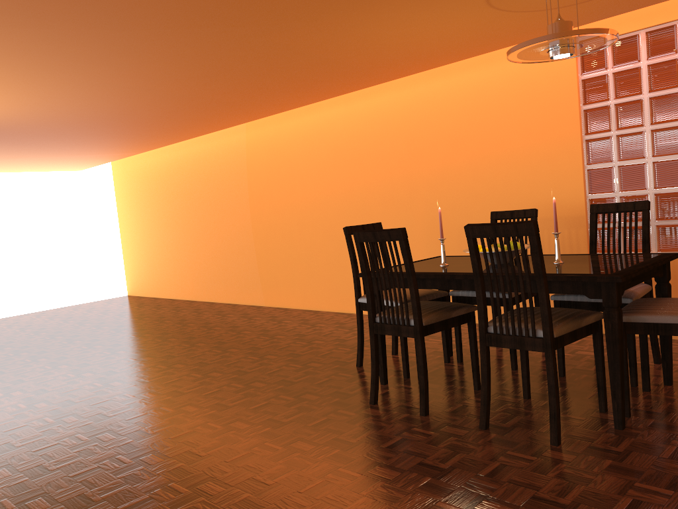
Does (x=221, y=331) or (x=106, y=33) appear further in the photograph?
(x=221, y=331)

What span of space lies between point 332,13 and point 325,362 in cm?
196

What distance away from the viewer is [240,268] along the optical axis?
6.12 m

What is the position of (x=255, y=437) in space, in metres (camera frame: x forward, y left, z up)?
(2.42, 0.35, -0.76)

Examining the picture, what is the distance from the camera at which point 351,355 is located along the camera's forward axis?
142 inches

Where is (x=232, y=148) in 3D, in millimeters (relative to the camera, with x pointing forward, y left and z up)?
(5954, 1078, 1071)

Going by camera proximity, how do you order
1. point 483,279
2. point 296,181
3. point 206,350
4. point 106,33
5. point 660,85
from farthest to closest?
point 296,181, point 206,350, point 660,85, point 106,33, point 483,279

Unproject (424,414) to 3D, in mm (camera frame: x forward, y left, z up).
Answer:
(2479, -359, -675)

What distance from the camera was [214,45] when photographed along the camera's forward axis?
2734 millimetres

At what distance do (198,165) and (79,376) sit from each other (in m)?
3.20

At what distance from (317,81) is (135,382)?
2.15 meters

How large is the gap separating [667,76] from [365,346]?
7.61ft

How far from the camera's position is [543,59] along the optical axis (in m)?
2.60

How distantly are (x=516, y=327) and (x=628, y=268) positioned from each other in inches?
19.3

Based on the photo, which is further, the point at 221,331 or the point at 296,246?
the point at 296,246

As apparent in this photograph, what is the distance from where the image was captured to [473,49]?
3.28 m

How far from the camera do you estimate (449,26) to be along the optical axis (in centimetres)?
281

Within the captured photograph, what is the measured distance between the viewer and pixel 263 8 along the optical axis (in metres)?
2.32

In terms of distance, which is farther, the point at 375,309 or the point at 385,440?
the point at 375,309

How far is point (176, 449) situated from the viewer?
2.38 meters

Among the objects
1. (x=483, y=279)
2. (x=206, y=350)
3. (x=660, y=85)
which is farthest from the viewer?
(x=206, y=350)

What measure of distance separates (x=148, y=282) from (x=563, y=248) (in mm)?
5526

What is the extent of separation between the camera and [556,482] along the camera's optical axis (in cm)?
181
